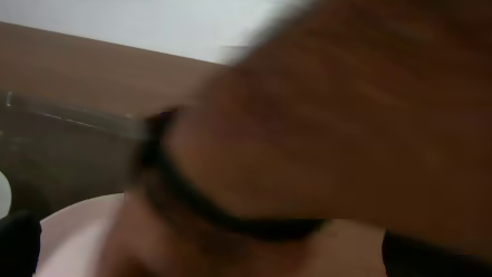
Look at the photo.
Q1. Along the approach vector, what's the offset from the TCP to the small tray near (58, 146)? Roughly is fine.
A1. 0.27 meters

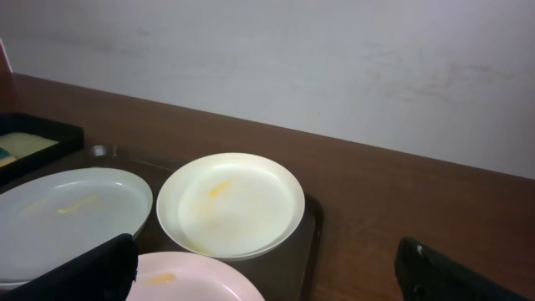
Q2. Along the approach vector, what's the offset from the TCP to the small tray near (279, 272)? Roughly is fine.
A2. 0.14 meters

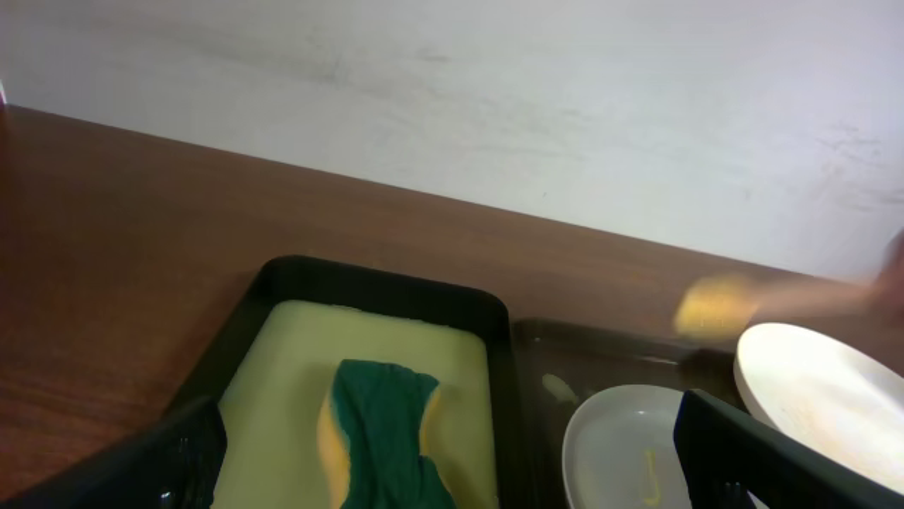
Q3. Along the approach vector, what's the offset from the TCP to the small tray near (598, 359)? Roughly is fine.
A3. 0.25 meters

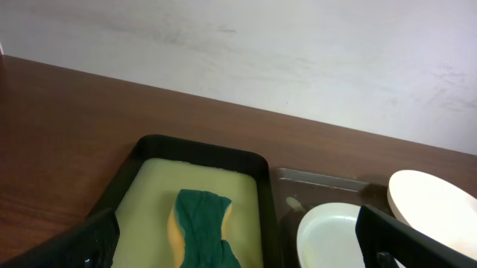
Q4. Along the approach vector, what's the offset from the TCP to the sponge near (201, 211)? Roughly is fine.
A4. 0.13 meters

